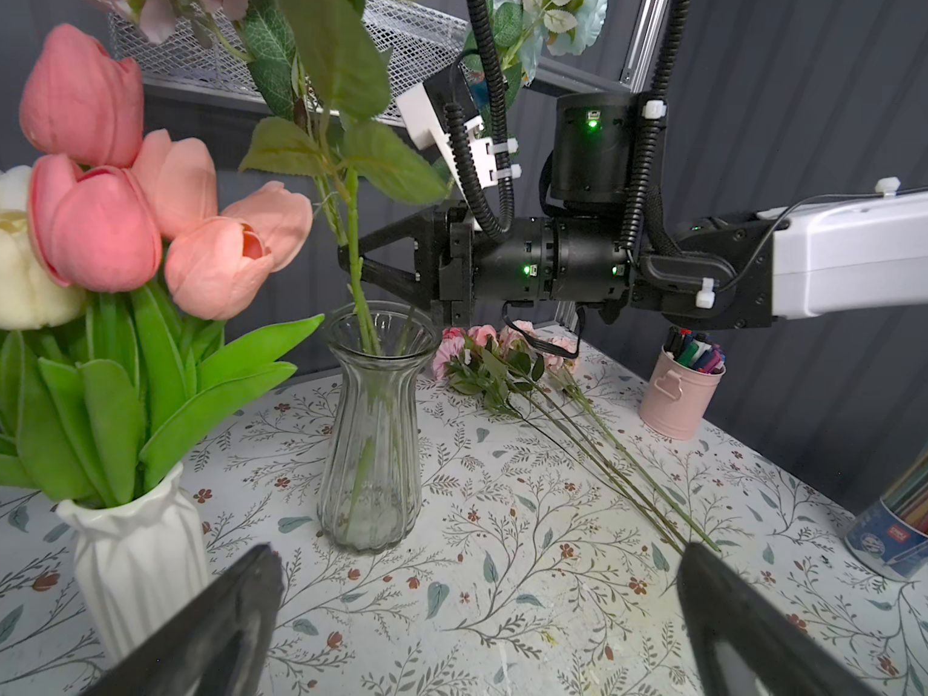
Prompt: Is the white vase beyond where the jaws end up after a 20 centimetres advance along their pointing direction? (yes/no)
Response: No

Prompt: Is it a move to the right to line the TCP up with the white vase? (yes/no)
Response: No

